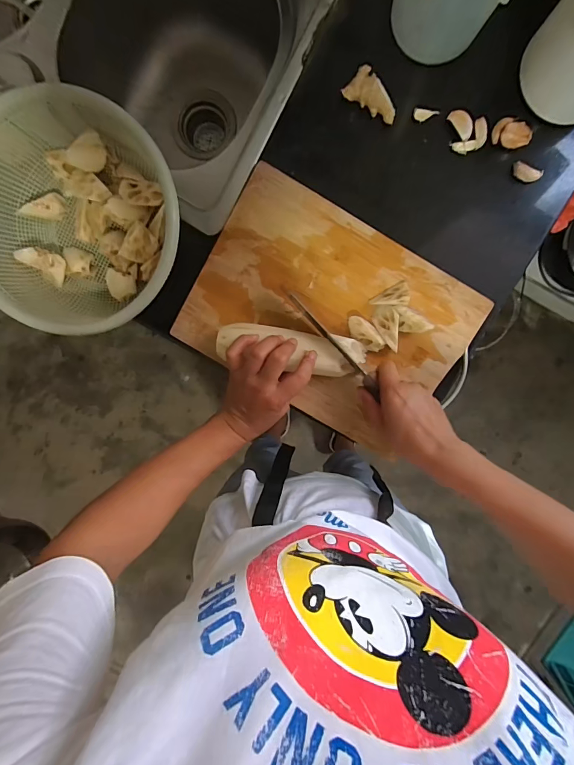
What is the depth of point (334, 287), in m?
0.452
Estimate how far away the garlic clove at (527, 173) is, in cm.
43.5
